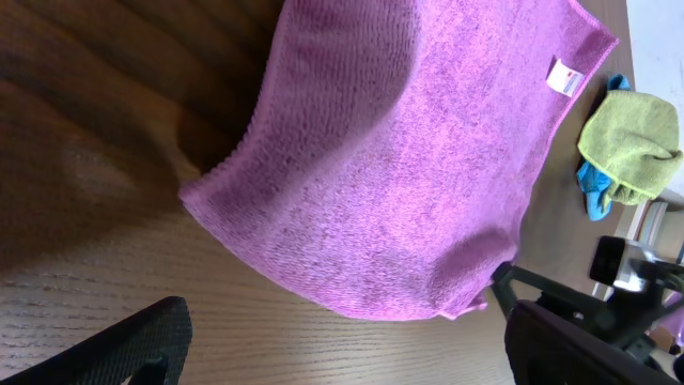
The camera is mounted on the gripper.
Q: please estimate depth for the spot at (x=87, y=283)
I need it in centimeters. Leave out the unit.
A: 10.8
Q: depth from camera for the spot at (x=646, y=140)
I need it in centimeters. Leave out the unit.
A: 43.3
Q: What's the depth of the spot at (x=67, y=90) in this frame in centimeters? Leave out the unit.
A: 9.2
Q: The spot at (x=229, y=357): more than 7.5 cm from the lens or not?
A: Yes.
